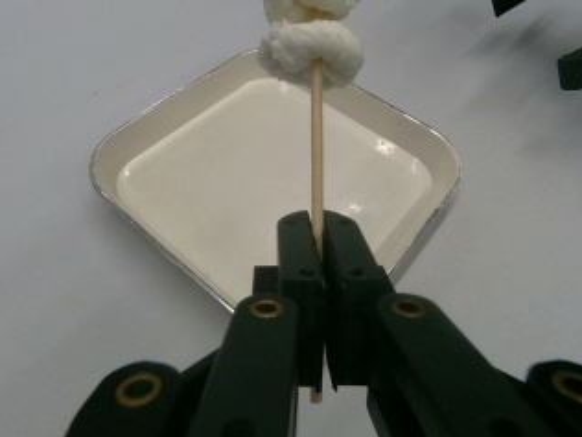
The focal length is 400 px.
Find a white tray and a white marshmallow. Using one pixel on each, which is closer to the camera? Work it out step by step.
White tray: at (201, 166), depth ≈ 21.7 cm
White marshmallow: at (295, 43), depth ≈ 10.3 cm
Comparison: 10.3 < 21.7
Closer: white marshmallow
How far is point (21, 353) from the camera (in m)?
0.161
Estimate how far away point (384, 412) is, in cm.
6.8
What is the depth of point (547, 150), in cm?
24.6
